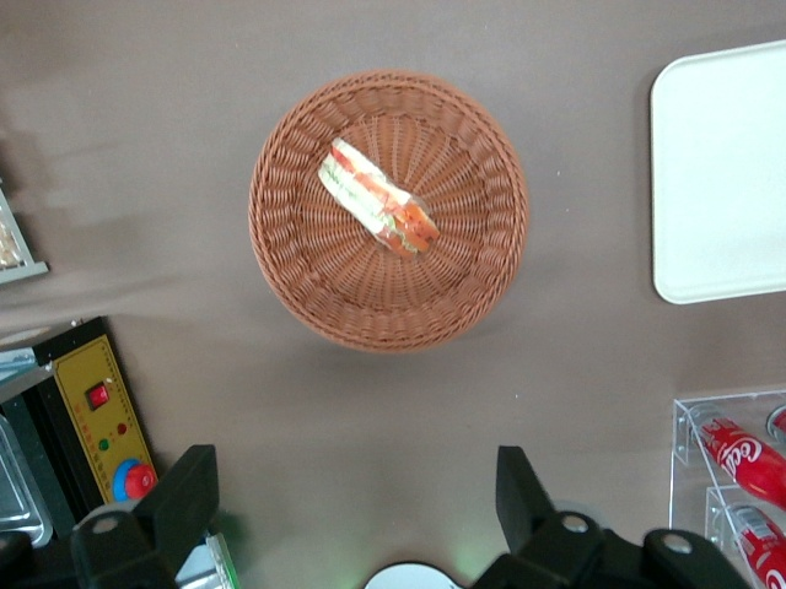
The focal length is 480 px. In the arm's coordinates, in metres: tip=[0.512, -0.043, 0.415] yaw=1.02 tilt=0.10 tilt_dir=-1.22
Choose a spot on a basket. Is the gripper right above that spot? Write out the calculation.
Basket: pixel (370, 300)
Going straight down, the gripper lands at: (404, 262)
Error right in the image ≈ -0.041 m
Error up in the image ≈ -0.045 m
Image right, in the arm's axes = (cos(yaw), sin(yaw)) = (cos(1.02), sin(1.02)) = (0.523, 0.852)
Image up, in the arm's axes = (-sin(yaw), cos(yaw)) = (-0.852, 0.523)
Move = error right × image right + error up × image up = -0.041 × (0.523, 0.852) + (-0.045) × (-0.852, 0.523) = (0.017, -0.058) m
New position = tip + move = (0.512, -0.043) + (0.017, -0.058) = (0.529, -0.101) m
Length of the move = √(0.017² + (-0.058)²) = 0.060 m
Lined up (within 0.02 m)? 0.060 ≥ 0.02, so no
